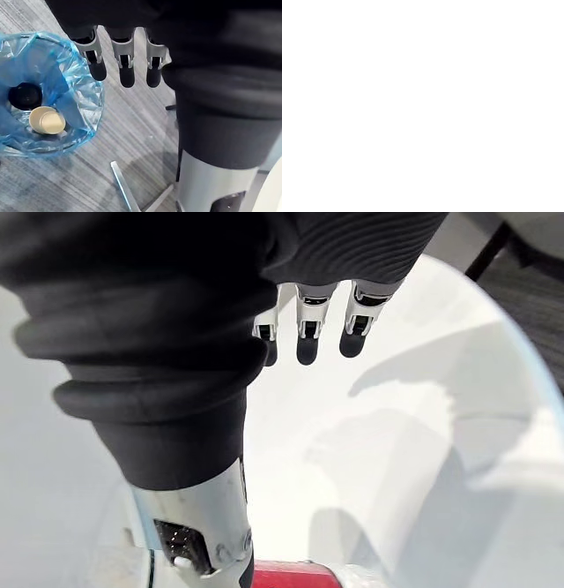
I need to know which of the bin at (88, 89) and the surface at (30, 170) is farther from the camera.
The surface at (30, 170)

What is the distance between the camera and the surface at (67, 144) in mm?
Approximately 410 mm

What's the distance to the surface at (27, 166) from the camera position in mm?
Approximately 577 mm

Tell me if the surface at (106, 211) is farther away than the surface at (186, 61). Yes or no?
Yes

Quick one: depth of the surface at (225, 191) in mm?
Approximately 72 mm

